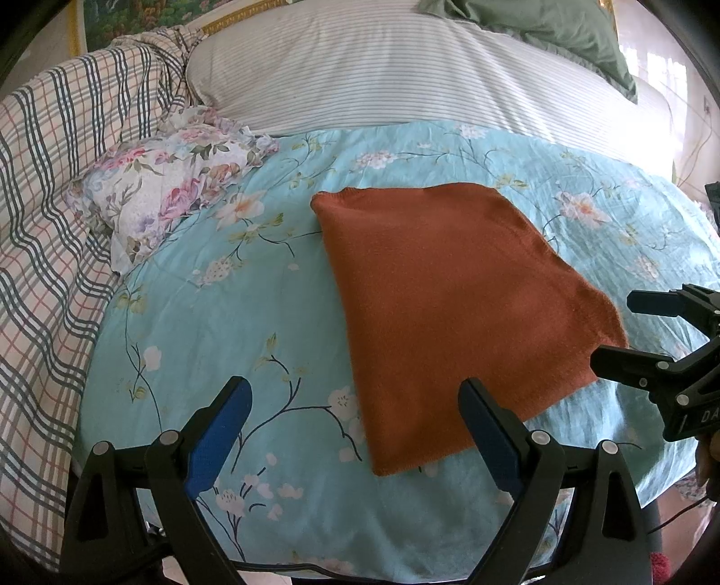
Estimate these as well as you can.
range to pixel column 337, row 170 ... 17.0 in
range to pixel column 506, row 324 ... 7.2 in
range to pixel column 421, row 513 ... 5.2 in
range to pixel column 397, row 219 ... 10.6 in
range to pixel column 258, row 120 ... 21.0 in
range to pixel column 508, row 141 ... 17.8 in
